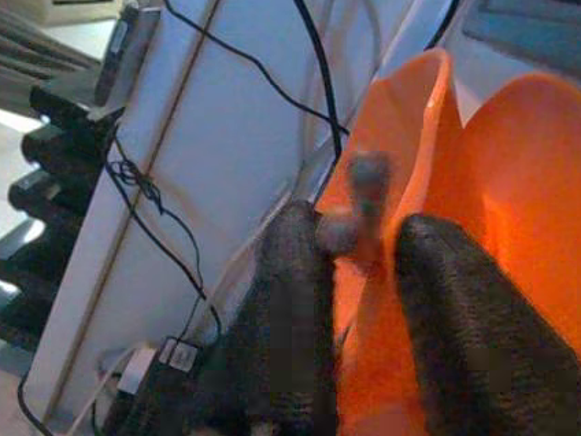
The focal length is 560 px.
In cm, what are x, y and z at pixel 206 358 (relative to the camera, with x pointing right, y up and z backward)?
(-9.2, -15.2, -60.6)

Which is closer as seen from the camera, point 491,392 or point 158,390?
point 491,392

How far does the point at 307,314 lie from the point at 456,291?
0.066 ft

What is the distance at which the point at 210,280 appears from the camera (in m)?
0.61

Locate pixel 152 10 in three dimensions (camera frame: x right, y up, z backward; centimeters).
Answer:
(-11.9, 18.0, -47.3)

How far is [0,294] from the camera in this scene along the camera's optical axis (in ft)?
2.48

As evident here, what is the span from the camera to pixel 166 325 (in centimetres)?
65.2

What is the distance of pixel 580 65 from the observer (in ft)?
0.76

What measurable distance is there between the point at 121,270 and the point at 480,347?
598mm

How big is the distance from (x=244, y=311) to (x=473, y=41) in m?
0.36

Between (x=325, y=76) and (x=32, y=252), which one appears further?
(x=32, y=252)

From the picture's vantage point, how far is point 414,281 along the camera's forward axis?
0.271 feet

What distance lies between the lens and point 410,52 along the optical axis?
483 mm

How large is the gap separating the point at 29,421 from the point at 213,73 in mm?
529

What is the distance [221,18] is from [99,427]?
1.490ft

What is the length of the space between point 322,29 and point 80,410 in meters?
0.58

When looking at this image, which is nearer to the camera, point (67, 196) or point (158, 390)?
point (158, 390)

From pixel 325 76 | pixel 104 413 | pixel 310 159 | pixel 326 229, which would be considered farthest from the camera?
pixel 104 413

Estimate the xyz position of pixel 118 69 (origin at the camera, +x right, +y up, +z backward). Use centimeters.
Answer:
(-15.0, 12.9, -47.8)

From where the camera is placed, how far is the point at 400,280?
3.48 inches

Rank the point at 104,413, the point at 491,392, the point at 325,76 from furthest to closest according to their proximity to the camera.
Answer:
the point at 104,413, the point at 325,76, the point at 491,392

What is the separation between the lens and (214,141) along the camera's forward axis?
54.1 cm

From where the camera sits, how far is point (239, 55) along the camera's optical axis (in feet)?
1.65
